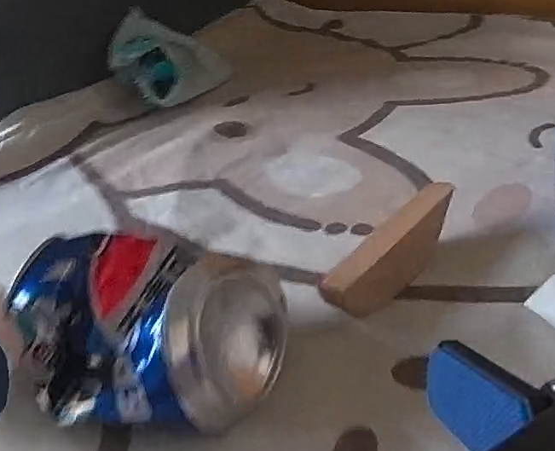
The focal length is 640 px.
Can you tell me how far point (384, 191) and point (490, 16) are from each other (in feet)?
0.960

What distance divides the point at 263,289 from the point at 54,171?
0.900 feet

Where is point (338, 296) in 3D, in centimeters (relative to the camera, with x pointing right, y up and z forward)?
(2.4, -2.8, 25.4)

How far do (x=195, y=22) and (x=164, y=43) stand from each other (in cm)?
13.3

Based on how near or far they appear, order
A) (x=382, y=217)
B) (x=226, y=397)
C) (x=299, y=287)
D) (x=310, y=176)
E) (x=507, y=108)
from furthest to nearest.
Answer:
(x=507, y=108) → (x=310, y=176) → (x=382, y=217) → (x=299, y=287) → (x=226, y=397)

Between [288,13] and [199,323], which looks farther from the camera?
[288,13]

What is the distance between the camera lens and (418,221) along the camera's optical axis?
0.919 ft

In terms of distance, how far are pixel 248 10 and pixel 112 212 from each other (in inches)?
14.65

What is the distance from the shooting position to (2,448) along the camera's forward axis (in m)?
0.218

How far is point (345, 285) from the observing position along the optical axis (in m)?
0.253

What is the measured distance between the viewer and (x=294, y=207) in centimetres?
35.2

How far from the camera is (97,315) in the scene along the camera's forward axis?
23.0 cm

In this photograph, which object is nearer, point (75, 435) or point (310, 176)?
point (75, 435)

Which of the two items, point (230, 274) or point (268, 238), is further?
point (268, 238)

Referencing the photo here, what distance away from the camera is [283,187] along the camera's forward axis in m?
0.372

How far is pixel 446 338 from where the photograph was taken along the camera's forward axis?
24.6 centimetres

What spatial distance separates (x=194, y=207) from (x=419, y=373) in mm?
180

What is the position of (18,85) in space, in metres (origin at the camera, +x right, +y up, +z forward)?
(-0.209, 0.113, 0.478)

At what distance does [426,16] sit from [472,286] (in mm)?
381

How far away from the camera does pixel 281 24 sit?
656mm

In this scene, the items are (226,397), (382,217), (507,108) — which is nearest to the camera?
(226,397)

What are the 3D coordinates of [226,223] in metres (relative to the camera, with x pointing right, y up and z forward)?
(-0.028, 0.001, 0.347)

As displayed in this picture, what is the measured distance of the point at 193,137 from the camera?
1.471 ft
